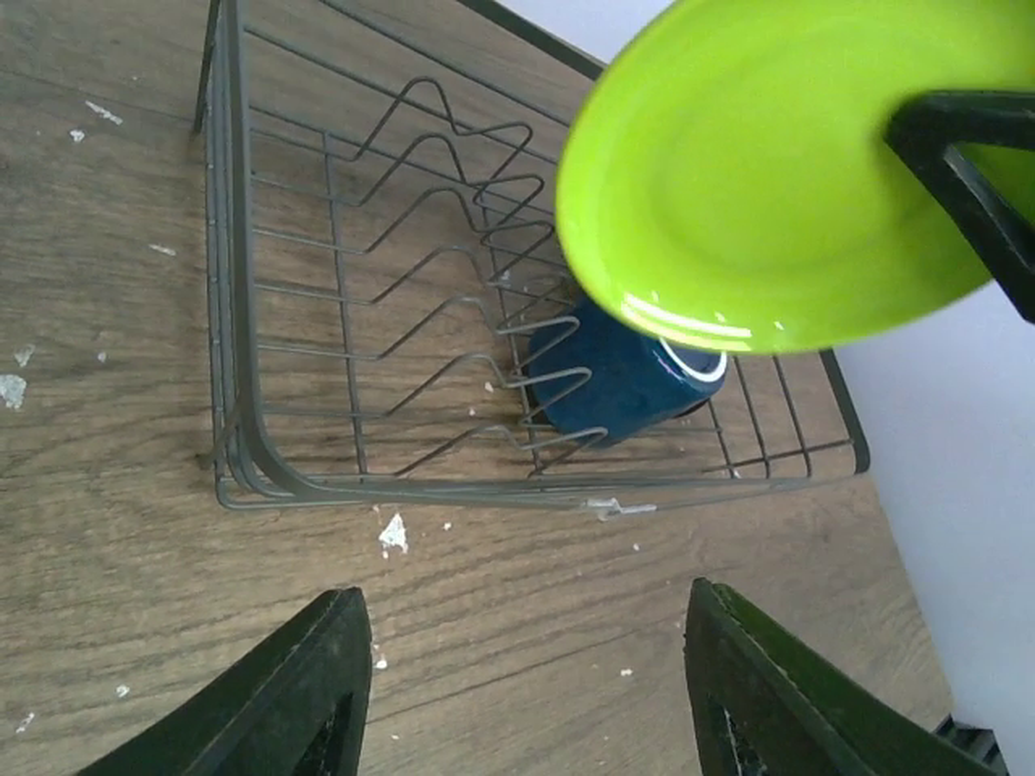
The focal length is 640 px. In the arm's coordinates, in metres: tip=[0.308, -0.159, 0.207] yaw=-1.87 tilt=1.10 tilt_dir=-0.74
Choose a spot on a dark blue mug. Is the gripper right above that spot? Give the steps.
Dark blue mug: at (644, 380)
Where the gripper would land: (184, 692)
Error right in the picture ≈ 0.171 m
Error up in the picture ≈ 0.152 m
Picture right, in the arm's axes = (cos(yaw), sin(yaw)) = (cos(-1.87), sin(-1.87)) = (-0.295, -0.956)
Picture up, in the arm's axes = (-sin(yaw), cos(yaw)) = (0.956, -0.295)
Move = error right × picture right + error up × picture up = 0.171 × (-0.295, -0.956) + 0.152 × (0.956, -0.295) = (0.095, -0.208) m
Goal = tip + move = (0.308, -0.159) + (0.095, -0.208) = (0.403, -0.367) m
Distance to move = √(0.095² + (-0.208)²) = 0.229 m
Lined up (within 0.02 m)? 0.229 ≥ 0.02, so no
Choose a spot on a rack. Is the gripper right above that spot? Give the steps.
Rack: at (385, 262)
Where the gripper would land: (184, 692)
Error right in the picture ≈ 0.054 m
Error up in the picture ≈ 0.225 m
Picture right, in the arm's axes = (cos(yaw), sin(yaw)) = (cos(-1.87), sin(-1.87)) = (-0.295, -0.956)
Picture up, in the arm's axes = (-sin(yaw), cos(yaw)) = (0.956, -0.295)
Move = error right × picture right + error up × picture up = 0.054 × (-0.295, -0.956) + 0.225 × (0.956, -0.295) = (0.199, -0.118) m
Goal = tip + move = (0.308, -0.159) + (0.199, -0.118) = (0.507, -0.277) m
Distance to move = √(0.199² + (-0.118)²) = 0.231 m
Lined up (within 0.02 m)? 0.231 ≥ 0.02, so no
